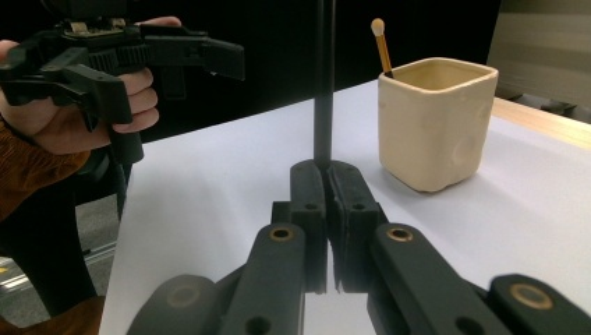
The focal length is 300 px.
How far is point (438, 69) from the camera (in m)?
0.315
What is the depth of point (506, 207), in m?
0.274
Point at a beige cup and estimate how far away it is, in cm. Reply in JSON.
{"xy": [438, 94], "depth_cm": 24.3}
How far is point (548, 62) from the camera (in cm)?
124.9
